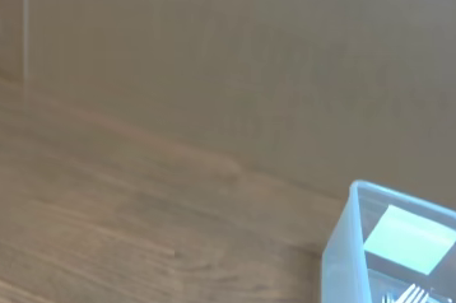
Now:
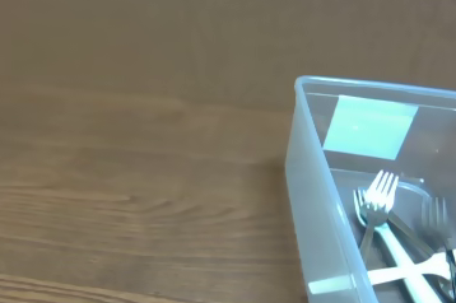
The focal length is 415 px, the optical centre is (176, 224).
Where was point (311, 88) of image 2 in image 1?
[364, 193]
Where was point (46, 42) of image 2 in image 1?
[128, 84]
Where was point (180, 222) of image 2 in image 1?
[216, 288]
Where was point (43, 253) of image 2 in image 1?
[90, 290]
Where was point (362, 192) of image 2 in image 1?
[390, 301]
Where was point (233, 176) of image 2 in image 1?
[273, 253]
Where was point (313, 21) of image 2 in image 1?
[378, 124]
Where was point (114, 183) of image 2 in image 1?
[163, 235]
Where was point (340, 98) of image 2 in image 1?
[389, 208]
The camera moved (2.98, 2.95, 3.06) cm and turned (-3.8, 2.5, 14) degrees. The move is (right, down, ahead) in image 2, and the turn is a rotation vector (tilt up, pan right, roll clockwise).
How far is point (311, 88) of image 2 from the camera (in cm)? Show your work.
In image 1: (364, 193)
Lens distortion: small
Corrected for the turn = (364, 193) rotated by (3.8, -2.5, -14) degrees = (328, 124)
Disparity in y = 124 - 88 = 36 px
Pixels from centre = 124 - 224 = -100 px
Depth = (focal length * move down - pixels from centre * move ahead) / disparity = (415 * 2.95 - (-100) * 3.06) / 36 = (1224.25 - (-306)) / 36 = 1530.25 / 36 = 42.5 cm
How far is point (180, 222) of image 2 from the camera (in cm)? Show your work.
In image 1: (216, 288)
Lens distortion: small
Corrected for the turn = (216, 288) rotated by (3.8, -2.5, -14) degrees = (209, 251)
Disparity in x = 209 - 180 = 29 px
Pixels from centre = 209 - 176 = 33 px
Depth = (focal length * move right - pixels from centre * move ahead) / disparity = (415 * 2.98 - 33 * 3.06) / 29 = (1236.7 - 100.98) / 29 = 1135.72 / 29 = 39.2 cm
